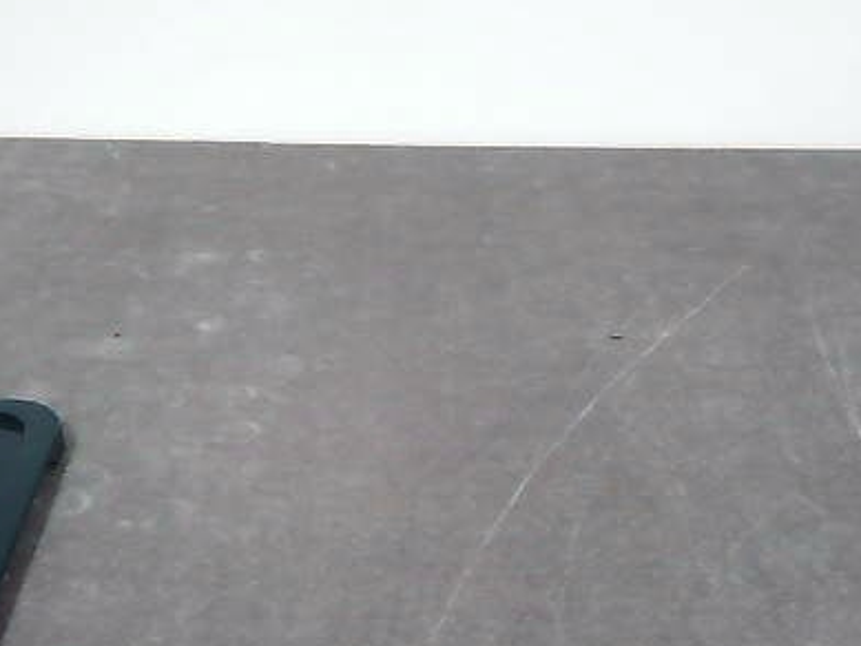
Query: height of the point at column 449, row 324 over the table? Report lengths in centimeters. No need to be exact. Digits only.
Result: 0
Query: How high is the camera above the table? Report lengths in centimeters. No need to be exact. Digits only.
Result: 21
